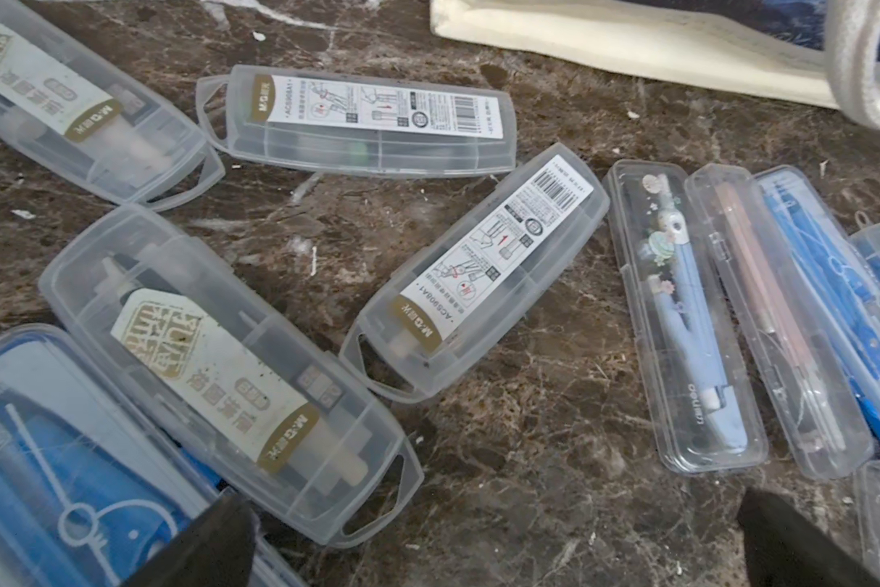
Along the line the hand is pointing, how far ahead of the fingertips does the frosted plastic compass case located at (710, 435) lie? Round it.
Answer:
8 centimeters
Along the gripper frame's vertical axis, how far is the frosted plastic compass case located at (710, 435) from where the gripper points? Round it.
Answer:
down 6 centimeters
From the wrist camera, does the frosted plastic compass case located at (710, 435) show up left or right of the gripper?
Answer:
right
